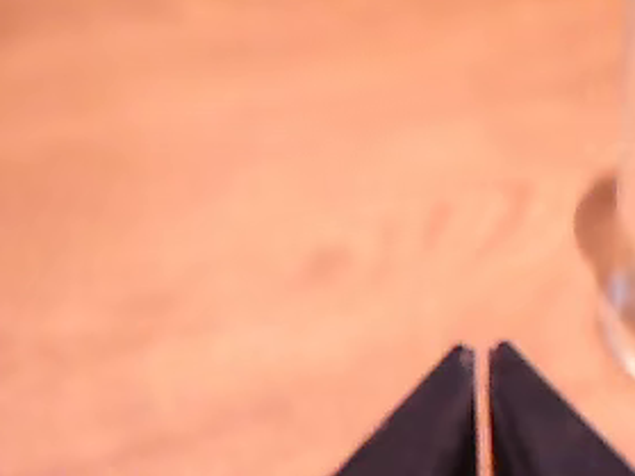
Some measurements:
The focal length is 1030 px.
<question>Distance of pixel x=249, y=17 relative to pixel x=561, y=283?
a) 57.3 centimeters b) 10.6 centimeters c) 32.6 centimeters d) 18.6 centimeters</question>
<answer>d</answer>
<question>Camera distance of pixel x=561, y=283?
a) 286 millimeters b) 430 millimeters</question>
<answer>a</answer>
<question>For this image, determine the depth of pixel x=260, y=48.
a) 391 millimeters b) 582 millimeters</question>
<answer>a</answer>
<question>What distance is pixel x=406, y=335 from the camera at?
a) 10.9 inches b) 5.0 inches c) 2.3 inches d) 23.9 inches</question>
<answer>a</answer>
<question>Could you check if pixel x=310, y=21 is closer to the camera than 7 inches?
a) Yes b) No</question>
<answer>b</answer>
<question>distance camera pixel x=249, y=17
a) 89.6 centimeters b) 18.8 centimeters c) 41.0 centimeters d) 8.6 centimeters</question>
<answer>c</answer>
